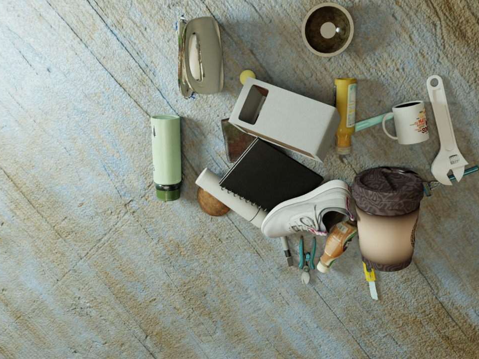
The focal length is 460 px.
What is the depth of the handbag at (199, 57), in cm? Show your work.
Edges: (199, 17), (202, 94)
Actual size ≈ 18.3 cm
Size in the image = √((202 − 199)² + (94 − 17)²) = 77 px
Depth = focal length × actual size ÷ size in the image = 460 × 18.3 ÷ 77 = 109.3 cm
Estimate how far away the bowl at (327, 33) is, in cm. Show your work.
Edges: (327, 2), (327, 57)
Actual size ≈ 13.0 cm
Size in the image = 57 − 2 = 55 px
Depth = focal length × actual size ÷ size in the image = 460 × 13.0 ÷ 55 = 108.7 cm
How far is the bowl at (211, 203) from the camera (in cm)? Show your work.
Edges: (197, 190), (228, 212)
Actual size ≈ 10.5 cm
Size in the image = √((228 − 197)² + (212 − 190)²) = 38 px
Depth = focal length × actual size ÷ size in the image = 460 × 10.5 ÷ 38 = 127.1 cm
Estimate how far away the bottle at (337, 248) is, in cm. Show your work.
Edges: (351, 220), (318, 270)
Actual size ≈ 16.3 cm
Size in the image = √((351 − 318)² + (270 − 220)²) = 60 px
Depth = focal length × actual size ÷ size in the image = 460 × 16.3 ÷ 60 = 125.0 cm
